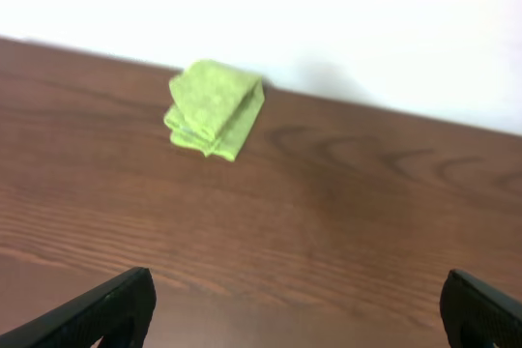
Report the distance the cloth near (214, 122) lies ahead of the fingertips along the gripper's heading. No need to be exact. Around 38cm to go.
My fingers vs the cloth: how far apart, left to right? No need to be exact. It comes to 12cm to the left.
